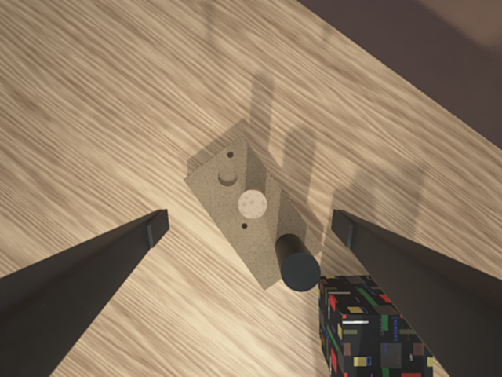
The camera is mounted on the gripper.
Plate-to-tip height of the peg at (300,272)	2.3 in
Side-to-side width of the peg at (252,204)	0.9 in
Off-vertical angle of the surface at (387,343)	90 degrees
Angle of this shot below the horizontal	87 degrees
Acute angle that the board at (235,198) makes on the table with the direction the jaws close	54 degrees
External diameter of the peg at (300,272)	1.3 in
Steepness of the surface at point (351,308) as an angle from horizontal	90 degrees
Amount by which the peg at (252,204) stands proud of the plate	2.5 in
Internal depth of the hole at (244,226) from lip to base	0.2 in
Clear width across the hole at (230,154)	0.3 in
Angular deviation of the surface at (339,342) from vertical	0 degrees
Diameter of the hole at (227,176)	0.9 in
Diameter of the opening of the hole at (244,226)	0.3 in
